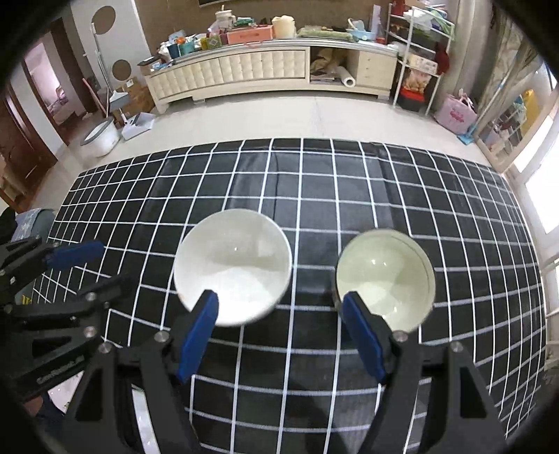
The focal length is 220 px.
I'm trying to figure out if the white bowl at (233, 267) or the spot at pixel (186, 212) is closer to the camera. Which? Looks like the white bowl at (233, 267).
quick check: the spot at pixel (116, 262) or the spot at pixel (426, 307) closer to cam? It looks like the spot at pixel (426, 307) is nearer.
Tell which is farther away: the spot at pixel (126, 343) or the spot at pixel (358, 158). That's the spot at pixel (358, 158).
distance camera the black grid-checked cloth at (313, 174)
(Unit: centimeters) That's 30.1 cm.
